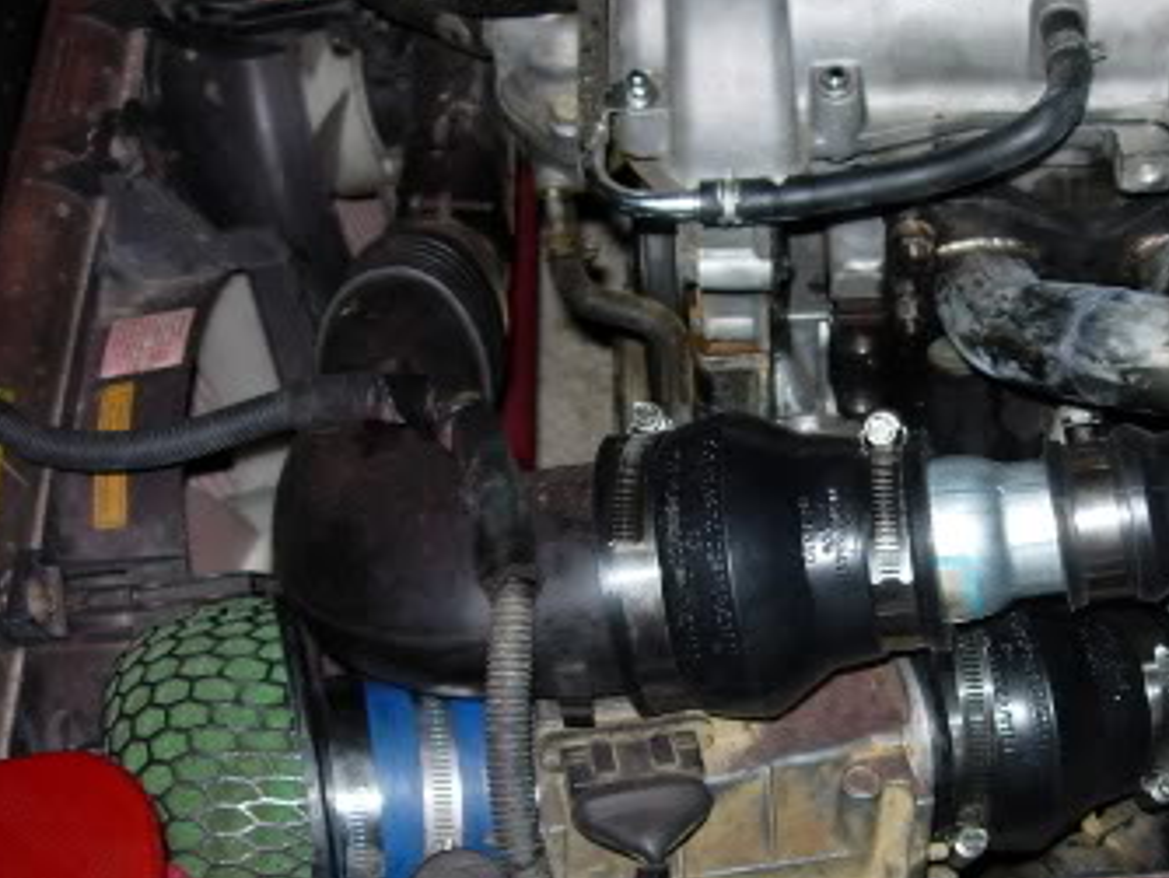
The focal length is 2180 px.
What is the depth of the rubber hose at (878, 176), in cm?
86.8
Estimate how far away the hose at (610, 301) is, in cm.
95.0
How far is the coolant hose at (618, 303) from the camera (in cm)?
95.0
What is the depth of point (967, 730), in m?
0.827
